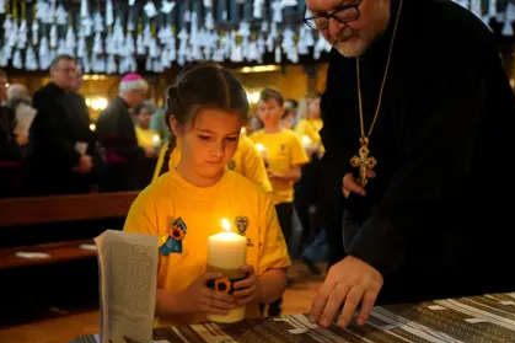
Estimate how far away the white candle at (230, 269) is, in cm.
129.8
